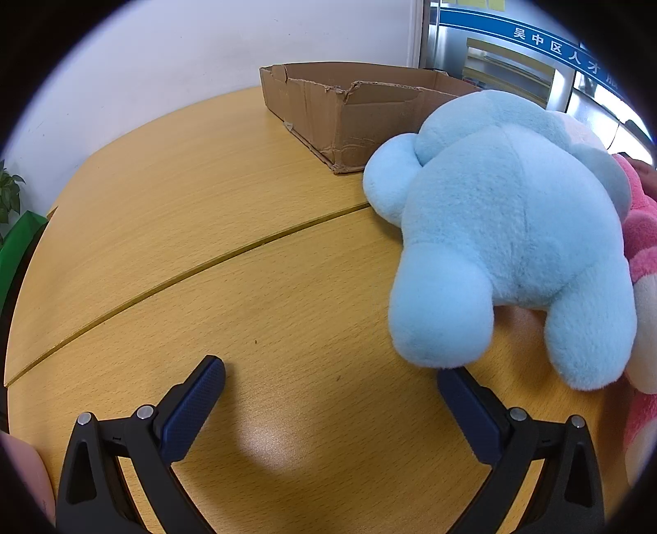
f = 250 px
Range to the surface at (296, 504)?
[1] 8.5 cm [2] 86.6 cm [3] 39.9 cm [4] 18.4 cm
[1] 8.5 cm
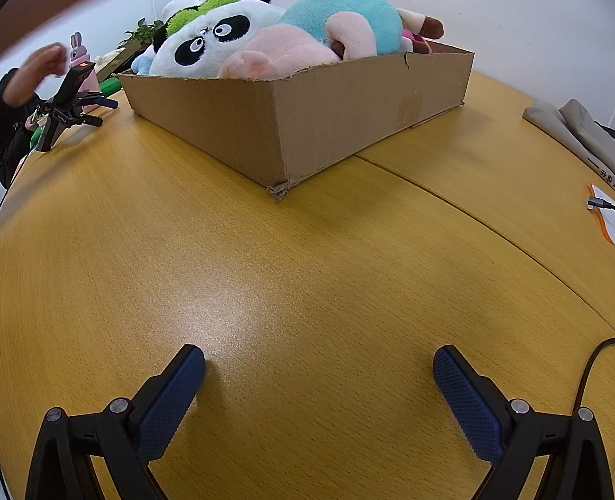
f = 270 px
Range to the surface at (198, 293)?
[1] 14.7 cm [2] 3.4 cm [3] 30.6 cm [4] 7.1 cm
[1] 14.7 cm
